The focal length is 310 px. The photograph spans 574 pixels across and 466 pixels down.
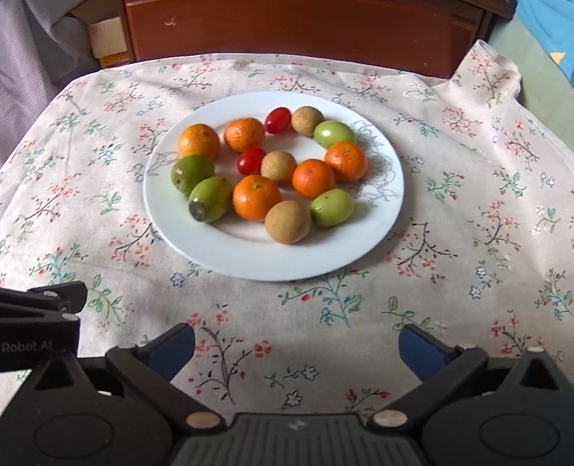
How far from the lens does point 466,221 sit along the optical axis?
23.8cm

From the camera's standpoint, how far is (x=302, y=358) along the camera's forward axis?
0.570 feet

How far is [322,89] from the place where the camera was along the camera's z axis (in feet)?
1.032

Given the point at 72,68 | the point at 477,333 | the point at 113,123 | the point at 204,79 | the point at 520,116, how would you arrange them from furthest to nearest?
the point at 72,68 → the point at 204,79 → the point at 113,123 → the point at 520,116 → the point at 477,333

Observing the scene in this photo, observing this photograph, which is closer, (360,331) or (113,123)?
(360,331)

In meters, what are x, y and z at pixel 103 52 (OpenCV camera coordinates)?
(-0.331, -0.331, 0.437)

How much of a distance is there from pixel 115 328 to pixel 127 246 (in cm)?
6.4

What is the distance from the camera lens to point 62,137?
0.290 meters

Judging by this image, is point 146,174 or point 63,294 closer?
point 63,294

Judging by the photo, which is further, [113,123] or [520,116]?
[113,123]

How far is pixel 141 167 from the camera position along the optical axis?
0.255 metres

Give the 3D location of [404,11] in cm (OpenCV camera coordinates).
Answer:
(13.2, -25.7, 28.1)

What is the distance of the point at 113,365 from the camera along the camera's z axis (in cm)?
7.0

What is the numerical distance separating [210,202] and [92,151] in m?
0.179

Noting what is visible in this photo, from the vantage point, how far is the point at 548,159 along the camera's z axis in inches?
8.08

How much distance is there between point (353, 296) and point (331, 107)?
0.625 ft

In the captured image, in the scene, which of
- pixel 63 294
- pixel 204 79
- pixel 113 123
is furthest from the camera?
pixel 204 79

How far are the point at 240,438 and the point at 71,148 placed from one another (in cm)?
35.1

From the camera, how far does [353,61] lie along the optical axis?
1.151ft

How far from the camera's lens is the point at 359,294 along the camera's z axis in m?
0.195

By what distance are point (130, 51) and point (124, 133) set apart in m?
0.161

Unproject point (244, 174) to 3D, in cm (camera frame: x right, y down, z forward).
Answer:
(-3.3, -4.5, 24.1)

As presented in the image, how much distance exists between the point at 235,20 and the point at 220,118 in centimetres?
14.8
